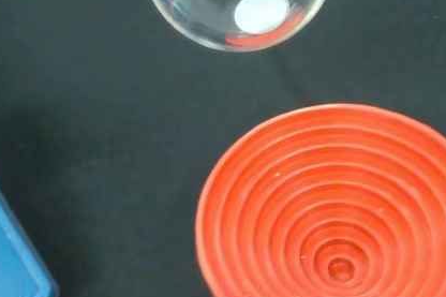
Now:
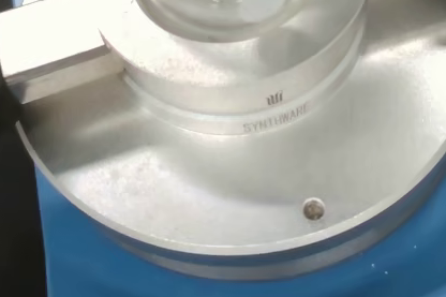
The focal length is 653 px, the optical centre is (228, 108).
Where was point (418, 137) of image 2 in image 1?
out of view
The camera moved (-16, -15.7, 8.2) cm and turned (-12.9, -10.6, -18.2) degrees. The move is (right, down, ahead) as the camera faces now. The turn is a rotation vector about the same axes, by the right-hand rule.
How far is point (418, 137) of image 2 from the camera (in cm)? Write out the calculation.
Same point in image 1: out of view, so can't triangulate
Depth ≈ 19.0 cm
